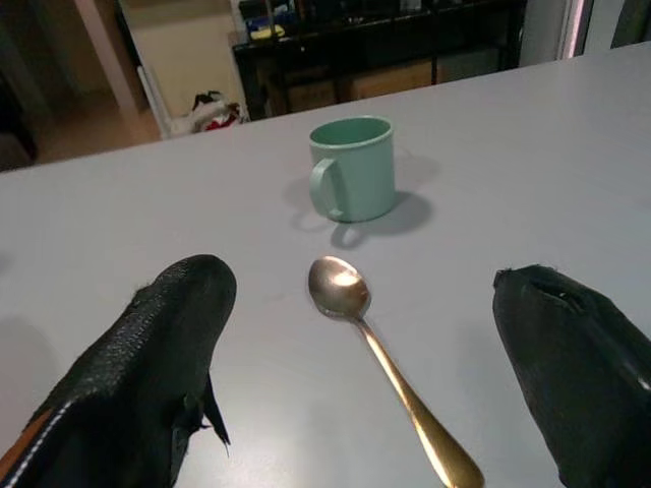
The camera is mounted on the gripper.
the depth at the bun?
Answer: I can't see the bun here.
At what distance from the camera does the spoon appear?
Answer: The scene depth at the spoon is 25 centimeters.
